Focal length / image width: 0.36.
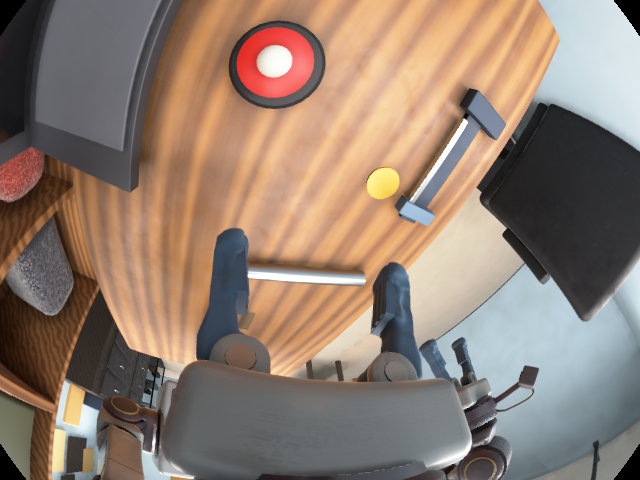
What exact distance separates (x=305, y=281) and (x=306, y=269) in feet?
0.059

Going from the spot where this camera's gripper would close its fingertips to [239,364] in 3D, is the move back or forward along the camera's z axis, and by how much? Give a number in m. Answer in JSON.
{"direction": "back", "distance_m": 0.068}

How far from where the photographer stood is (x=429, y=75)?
186 mm

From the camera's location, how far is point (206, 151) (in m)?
0.217

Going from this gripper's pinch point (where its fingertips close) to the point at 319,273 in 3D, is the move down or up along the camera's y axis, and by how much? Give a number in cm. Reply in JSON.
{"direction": "down", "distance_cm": 3.8}

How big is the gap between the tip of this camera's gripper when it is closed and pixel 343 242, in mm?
210

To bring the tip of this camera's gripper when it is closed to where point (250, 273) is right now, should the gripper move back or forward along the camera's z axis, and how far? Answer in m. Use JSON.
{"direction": "forward", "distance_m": 0.189}

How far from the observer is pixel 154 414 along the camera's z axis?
10.14 inches

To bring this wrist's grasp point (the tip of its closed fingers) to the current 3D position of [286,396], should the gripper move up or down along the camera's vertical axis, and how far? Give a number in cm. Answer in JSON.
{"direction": "down", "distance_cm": 2.0}

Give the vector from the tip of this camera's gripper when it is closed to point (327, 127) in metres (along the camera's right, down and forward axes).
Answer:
(0.011, -0.130, 0.099)

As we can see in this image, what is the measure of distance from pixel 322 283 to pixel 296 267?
0.047 metres

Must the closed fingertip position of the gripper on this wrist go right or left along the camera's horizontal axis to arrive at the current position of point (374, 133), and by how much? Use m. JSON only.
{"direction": "right", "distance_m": 0.063}

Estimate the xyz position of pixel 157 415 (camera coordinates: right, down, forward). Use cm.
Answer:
(-30.7, 33.2, 26.1)

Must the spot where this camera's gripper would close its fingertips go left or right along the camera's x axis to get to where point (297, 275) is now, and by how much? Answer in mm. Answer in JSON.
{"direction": "left", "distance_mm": 30}

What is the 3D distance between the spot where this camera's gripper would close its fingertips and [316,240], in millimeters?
198

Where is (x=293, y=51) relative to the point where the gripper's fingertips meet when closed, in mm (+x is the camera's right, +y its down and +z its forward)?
(-18, -160, 13)

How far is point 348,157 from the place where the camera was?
24.6 centimetres

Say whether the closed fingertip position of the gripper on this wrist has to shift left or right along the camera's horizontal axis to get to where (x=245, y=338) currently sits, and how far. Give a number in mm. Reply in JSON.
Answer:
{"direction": "left", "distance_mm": 20}

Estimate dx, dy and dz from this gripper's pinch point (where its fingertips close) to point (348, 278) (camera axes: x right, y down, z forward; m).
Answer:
(0.047, 0.048, 0.226)

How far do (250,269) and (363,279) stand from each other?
0.572 feet
